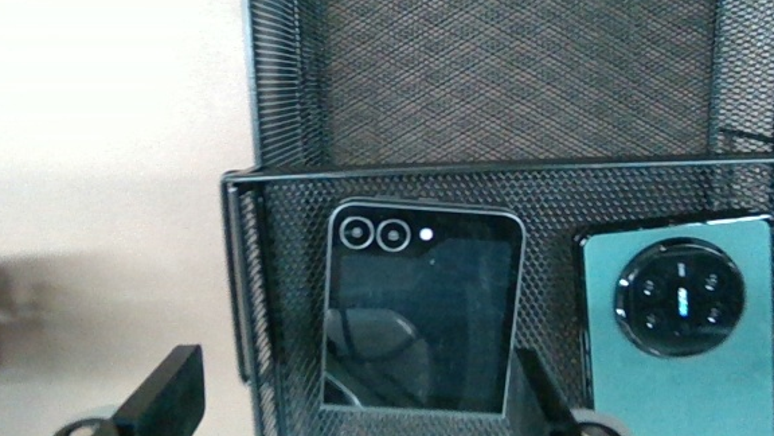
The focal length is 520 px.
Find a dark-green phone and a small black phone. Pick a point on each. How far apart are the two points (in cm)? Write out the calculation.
Dark-green phone: pixel (681, 343), depth ≈ 19.4 cm
Small black phone: pixel (426, 312), depth ≈ 19.8 cm
Offset across the image ≈ 9.7 cm
Depth offset = 19.8 - 19.4 = 0.4 cm
Total distance = √(offset across the image² + depth offset²) = √(9.7² + 0.4²) = 9.7 cm
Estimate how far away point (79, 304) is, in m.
0.355
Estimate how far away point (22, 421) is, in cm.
36.9
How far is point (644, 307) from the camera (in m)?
0.194
